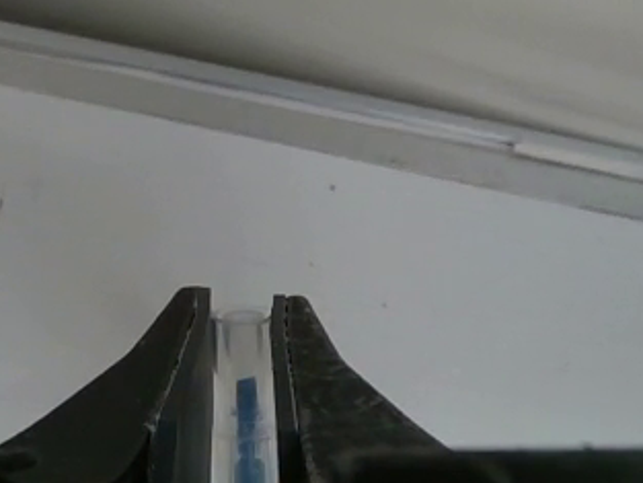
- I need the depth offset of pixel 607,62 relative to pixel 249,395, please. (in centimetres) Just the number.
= 22.1
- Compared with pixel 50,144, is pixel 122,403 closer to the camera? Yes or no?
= yes
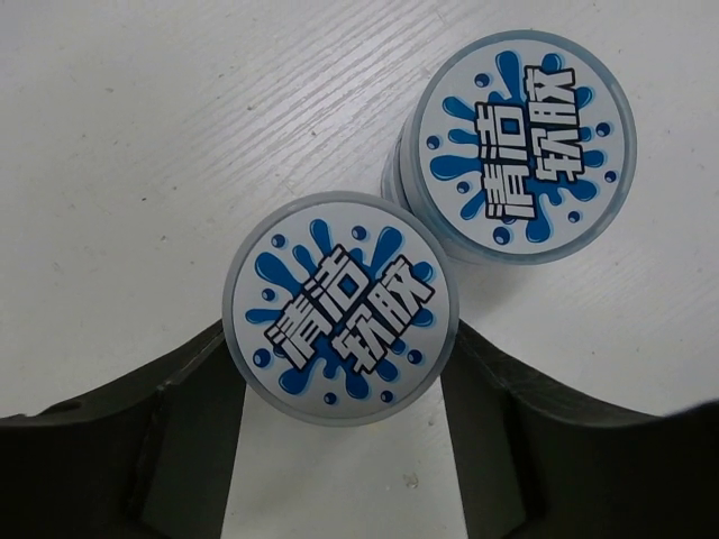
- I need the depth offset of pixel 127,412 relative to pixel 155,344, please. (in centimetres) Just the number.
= -11.1
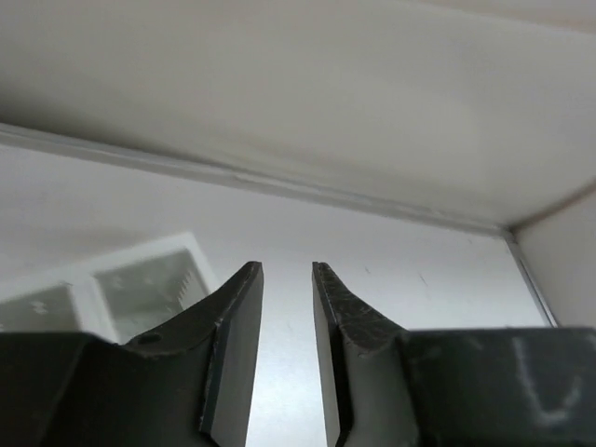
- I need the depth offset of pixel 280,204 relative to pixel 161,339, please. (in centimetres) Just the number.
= 48.8
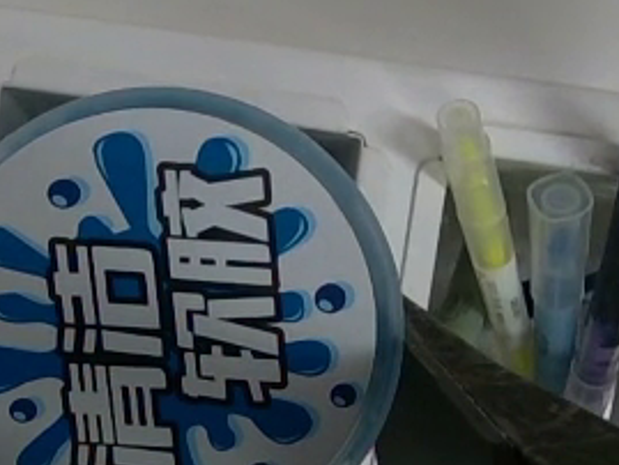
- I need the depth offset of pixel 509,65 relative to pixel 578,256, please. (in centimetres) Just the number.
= 11.6
